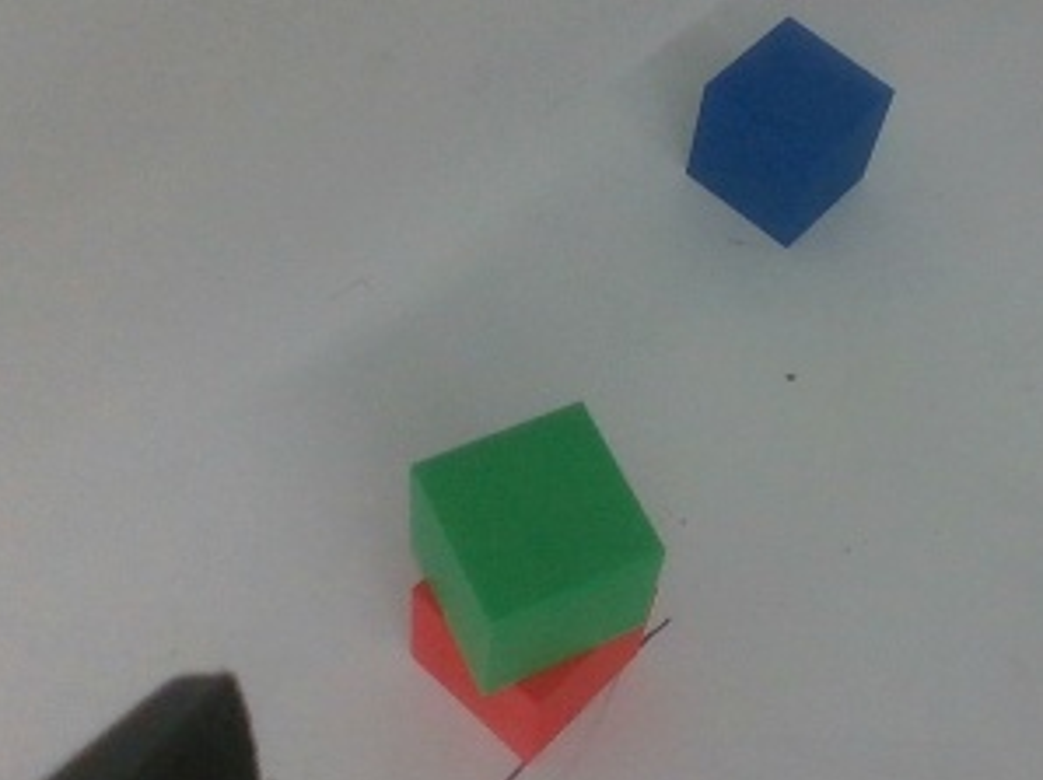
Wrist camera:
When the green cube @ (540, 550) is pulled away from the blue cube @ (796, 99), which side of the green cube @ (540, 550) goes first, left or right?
left
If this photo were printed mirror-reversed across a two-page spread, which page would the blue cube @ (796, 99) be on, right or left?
left
